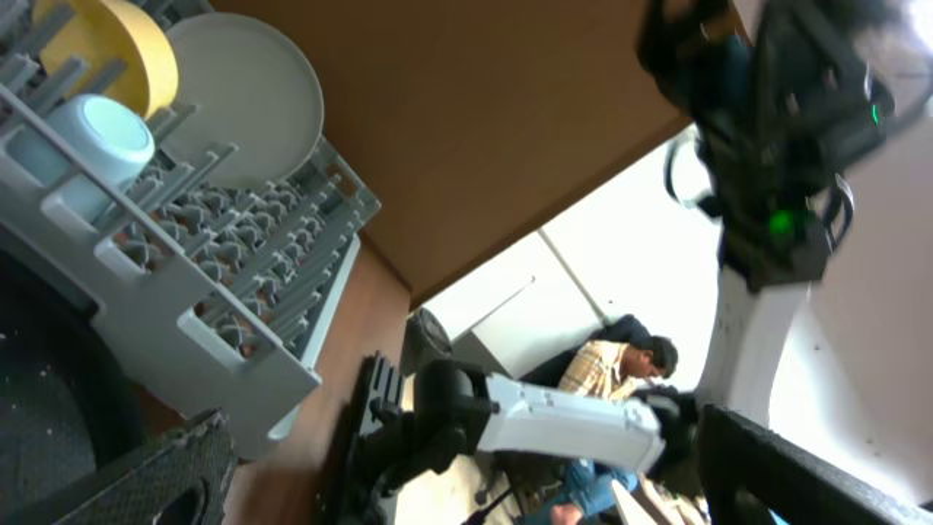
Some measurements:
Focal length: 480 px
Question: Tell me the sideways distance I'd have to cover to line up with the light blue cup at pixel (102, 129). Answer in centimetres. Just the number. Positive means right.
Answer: -25.3

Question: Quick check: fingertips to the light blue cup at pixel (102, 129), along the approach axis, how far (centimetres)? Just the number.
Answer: 26.2

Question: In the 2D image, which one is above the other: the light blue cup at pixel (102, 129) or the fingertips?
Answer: the light blue cup at pixel (102, 129)

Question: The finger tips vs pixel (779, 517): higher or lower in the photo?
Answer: higher

